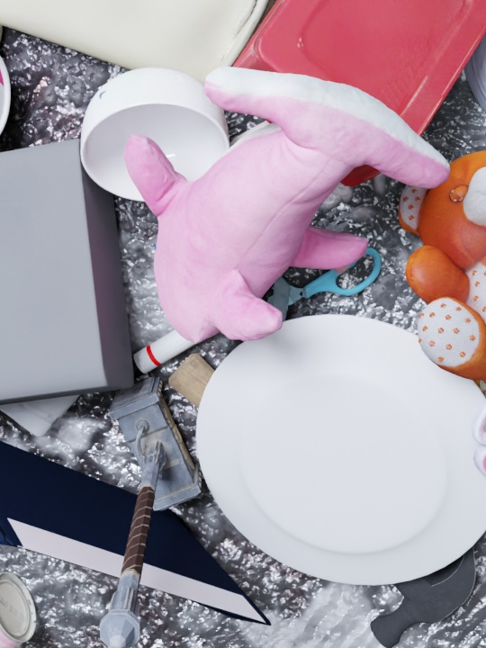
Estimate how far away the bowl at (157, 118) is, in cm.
58.9
